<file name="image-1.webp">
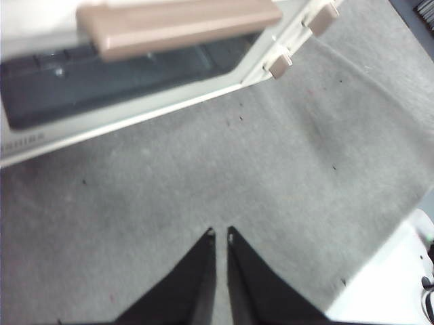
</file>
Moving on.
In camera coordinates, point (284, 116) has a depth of 0.464 m.
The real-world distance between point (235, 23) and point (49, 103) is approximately 0.194 m.
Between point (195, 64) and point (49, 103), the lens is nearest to point (49, 103).
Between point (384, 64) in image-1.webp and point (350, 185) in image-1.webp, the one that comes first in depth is point (350, 185) in image-1.webp.
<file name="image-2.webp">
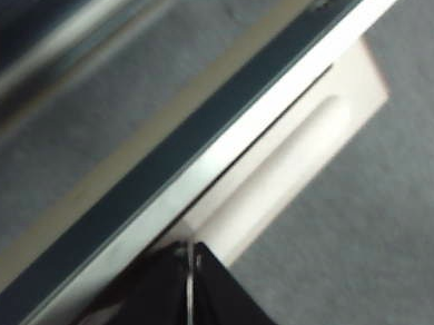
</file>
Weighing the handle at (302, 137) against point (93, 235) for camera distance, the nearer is point (93, 235).
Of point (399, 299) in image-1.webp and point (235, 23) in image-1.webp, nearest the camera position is point (235, 23) in image-1.webp.
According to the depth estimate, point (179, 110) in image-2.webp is 0.116 m from the camera.
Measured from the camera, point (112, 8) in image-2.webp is 0.273 m away.
